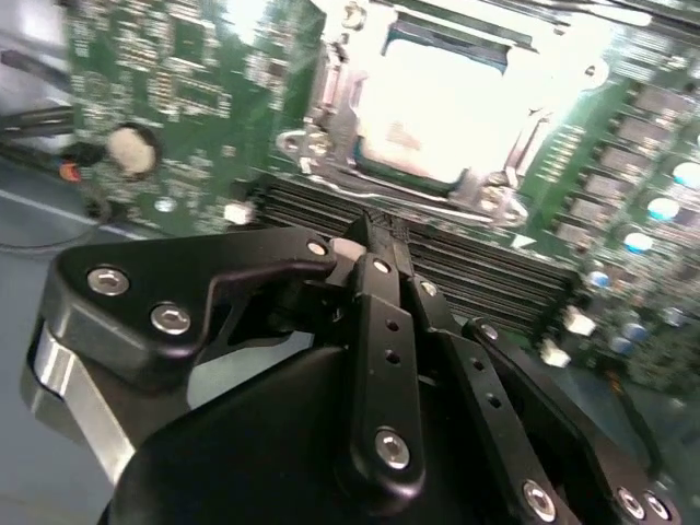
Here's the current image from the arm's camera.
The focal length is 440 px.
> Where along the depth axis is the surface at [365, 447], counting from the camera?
About 61 mm.
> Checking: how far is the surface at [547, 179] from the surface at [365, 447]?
About 139 mm.
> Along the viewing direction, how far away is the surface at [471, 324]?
About 119 mm.
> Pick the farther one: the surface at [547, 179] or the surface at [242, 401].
The surface at [547, 179].
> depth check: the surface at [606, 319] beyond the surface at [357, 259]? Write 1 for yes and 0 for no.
1
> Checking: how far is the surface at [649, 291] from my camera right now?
About 181 mm.
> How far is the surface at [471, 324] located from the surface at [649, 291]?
About 111 mm.
